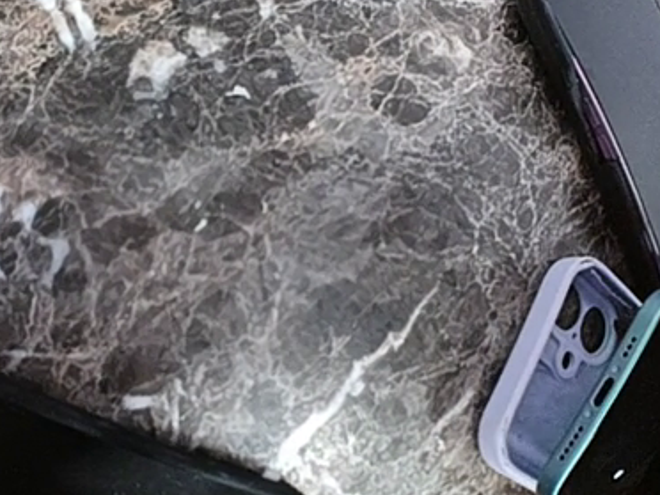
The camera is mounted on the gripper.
[INFO] the point at (412, 408) depth (millimeters): 172
[INFO] the point at (641, 327) depth (millimeters): 150
[INFO] the point at (132, 385) camera depth (millimeters): 139
[INFO] line length the point at (162, 398) to the point at (412, 408) (millimeters): 72
[INFO] depth reading for the point at (157, 187) (millimeters): 142
